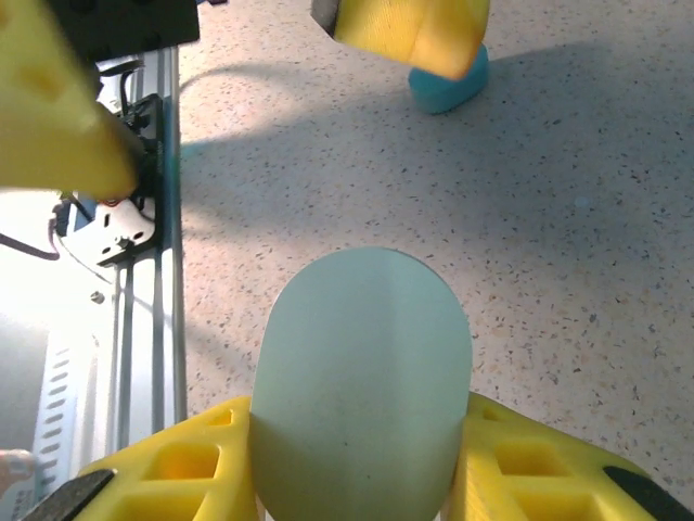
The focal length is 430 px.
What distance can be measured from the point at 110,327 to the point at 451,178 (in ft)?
0.950

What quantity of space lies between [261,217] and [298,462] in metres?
0.275

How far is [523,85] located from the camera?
30.3cm

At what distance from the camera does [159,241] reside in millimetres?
364

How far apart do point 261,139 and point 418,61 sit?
27.9cm

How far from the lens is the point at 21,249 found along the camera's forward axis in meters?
0.296

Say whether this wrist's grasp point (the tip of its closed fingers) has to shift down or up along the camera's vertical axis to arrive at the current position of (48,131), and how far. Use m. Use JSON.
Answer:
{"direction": "up", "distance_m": 0.055}

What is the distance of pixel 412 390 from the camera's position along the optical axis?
0.075 m

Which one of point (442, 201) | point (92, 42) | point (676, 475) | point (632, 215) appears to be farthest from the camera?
point (442, 201)

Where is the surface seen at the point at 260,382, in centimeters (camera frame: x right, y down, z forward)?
(-1.6, 2.2, 7.9)

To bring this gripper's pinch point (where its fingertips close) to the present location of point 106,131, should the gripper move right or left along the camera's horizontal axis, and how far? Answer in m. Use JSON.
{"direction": "left", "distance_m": 0.040}

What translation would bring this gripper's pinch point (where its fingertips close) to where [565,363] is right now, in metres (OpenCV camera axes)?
(0.111, 0.016, 0.125)

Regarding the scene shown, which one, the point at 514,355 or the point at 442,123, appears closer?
the point at 514,355

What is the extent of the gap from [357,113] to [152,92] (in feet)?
0.880

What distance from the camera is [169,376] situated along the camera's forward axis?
30.0 cm

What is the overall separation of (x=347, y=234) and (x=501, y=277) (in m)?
0.108

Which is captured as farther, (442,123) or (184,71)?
(184,71)

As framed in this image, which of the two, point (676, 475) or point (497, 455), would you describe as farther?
point (676, 475)

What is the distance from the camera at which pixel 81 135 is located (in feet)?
0.214

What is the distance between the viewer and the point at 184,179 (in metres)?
0.390

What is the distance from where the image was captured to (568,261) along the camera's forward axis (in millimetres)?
240

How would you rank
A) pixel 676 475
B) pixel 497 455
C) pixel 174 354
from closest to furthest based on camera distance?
pixel 497 455 → pixel 676 475 → pixel 174 354

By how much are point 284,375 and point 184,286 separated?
0.281 m

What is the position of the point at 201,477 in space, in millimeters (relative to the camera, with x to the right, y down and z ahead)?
(-25, 36, 71)

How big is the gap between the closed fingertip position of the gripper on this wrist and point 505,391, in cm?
15.6

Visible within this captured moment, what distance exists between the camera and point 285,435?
0.250 ft

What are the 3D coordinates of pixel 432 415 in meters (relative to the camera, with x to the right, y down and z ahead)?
(0.015, 0.026, 0.074)
